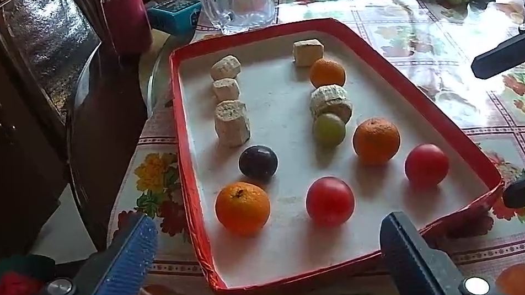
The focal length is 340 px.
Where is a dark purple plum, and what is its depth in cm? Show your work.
Position in the image: (258, 162)
Opposite edges: (239, 156), (277, 169)
Apparent size = √((277 − 239)² + (169 − 156)²) = 40 px
Physical size ≈ 2.9 cm
Distance from the camera = focal length × physical size ÷ apparent size = 340 × 2.9 ÷ 40 = 24.6 cm
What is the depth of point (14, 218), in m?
0.99
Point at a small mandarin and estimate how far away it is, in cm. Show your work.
Position in the image: (327, 73)
Opposite edges: (309, 73), (345, 71)
Apparent size = √((345 − 309)² + (73 − 71)²) = 36 px
Physical size ≈ 3.4 cm
Distance from the camera = focal length × physical size ÷ apparent size = 340 × 3.4 ÷ 36 = 32.1 cm
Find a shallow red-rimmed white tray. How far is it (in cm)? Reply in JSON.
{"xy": [378, 200], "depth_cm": 22.8}
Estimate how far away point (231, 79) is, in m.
0.34
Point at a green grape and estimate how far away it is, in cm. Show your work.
Position in the image: (329, 128)
Opposite edges: (328, 112), (328, 150)
Apparent size = 150 − 112 = 38 px
Physical size ≈ 3.0 cm
Distance from the camera = focal length × physical size ÷ apparent size = 340 × 3.0 ÷ 38 = 26.8 cm
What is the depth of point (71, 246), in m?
1.06
